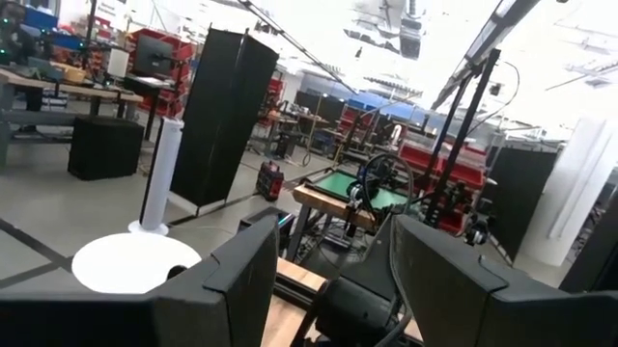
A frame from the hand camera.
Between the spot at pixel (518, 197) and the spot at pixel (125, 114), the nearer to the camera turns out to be the spot at pixel (125, 114).
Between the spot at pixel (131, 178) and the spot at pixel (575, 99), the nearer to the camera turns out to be the spot at pixel (131, 178).
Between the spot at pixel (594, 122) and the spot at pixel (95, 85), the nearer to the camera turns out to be the spot at pixel (95, 85).
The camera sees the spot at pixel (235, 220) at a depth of 3.3 m.
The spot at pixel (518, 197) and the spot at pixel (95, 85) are 5.7 m apart.
